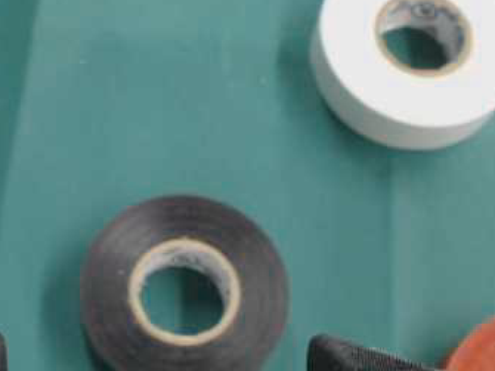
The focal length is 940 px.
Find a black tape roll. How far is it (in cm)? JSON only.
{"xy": [175, 231], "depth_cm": 31.7}
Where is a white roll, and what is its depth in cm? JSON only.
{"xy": [405, 108], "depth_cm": 33.5}
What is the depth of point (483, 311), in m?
0.334
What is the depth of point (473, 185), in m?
0.349
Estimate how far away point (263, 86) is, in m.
0.356
